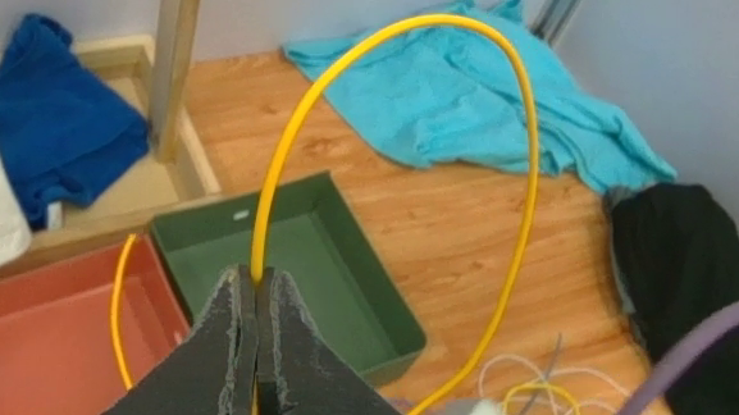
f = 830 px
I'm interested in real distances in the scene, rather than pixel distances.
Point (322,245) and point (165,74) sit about 22.5 centimeters from each other.
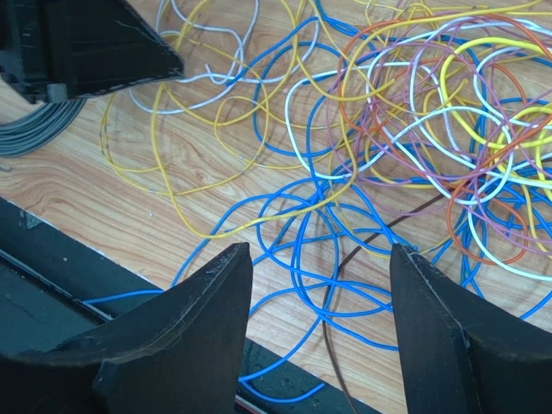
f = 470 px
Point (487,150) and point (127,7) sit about 20.6 centimeters from each other.
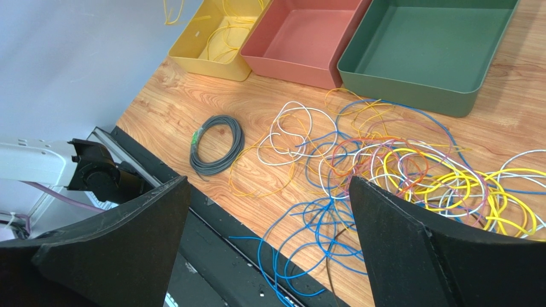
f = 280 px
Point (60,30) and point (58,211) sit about 42.4 centimeters from each other.
